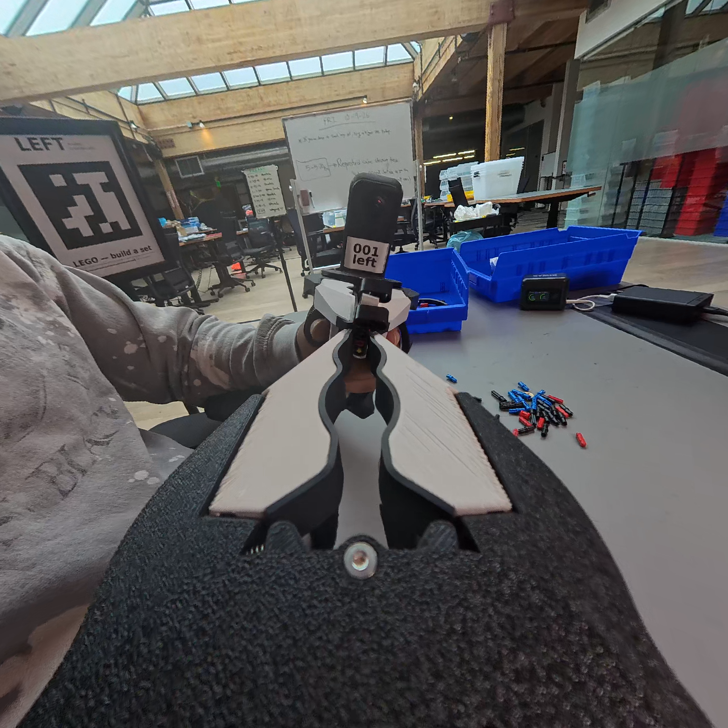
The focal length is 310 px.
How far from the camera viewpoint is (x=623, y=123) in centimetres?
417.9

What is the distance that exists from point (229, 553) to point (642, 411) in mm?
391

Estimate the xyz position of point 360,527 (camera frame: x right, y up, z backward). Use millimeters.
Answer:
(-3, -127, -238)

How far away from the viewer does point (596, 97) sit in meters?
4.477

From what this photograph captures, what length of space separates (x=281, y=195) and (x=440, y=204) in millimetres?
3326

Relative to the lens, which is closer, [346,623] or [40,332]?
[346,623]

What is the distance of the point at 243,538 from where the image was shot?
2.30 inches

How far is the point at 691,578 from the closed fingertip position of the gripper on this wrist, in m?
0.239

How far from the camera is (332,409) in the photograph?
0.101 metres

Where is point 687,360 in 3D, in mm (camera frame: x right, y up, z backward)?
(390, 4, -368)

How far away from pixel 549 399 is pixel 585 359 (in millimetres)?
121

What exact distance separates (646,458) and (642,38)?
6.411m

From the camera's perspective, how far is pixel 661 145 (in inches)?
149.87

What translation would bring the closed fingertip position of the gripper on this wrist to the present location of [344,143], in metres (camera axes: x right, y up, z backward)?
(-0.141, 1.549, -2.013)

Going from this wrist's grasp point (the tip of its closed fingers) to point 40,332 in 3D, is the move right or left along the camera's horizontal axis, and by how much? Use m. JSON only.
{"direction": "left", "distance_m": 0.279}

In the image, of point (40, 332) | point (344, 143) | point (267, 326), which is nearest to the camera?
point (40, 332)

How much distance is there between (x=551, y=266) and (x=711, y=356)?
12.02 inches

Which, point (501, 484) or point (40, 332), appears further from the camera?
point (40, 332)

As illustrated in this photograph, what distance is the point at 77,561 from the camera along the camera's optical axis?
7.26 inches

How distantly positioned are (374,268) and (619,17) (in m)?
6.414

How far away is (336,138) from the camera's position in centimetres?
214.9

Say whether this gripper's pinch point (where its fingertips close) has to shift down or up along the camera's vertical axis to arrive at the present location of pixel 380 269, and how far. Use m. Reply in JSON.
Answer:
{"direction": "up", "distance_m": 0.077}

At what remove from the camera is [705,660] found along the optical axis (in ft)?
0.489

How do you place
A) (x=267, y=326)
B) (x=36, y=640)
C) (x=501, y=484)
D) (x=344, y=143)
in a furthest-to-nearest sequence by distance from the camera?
(x=344, y=143) > (x=267, y=326) > (x=36, y=640) > (x=501, y=484)

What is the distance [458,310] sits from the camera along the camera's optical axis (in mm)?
503

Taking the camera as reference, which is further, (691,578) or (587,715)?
(691,578)

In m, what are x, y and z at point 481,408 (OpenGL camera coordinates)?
(0.035, -0.013, -0.090)
